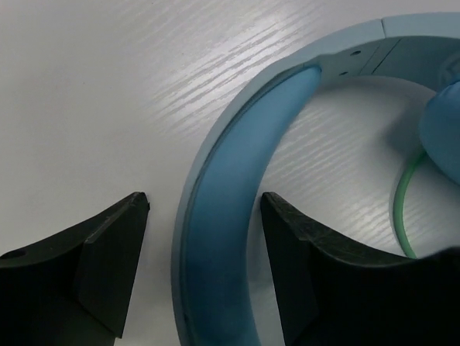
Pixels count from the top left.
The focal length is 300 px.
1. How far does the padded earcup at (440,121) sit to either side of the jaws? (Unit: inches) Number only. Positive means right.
+3.7
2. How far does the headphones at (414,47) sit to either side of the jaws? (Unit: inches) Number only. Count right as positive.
+3.3
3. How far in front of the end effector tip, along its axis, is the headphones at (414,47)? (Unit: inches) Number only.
1.1
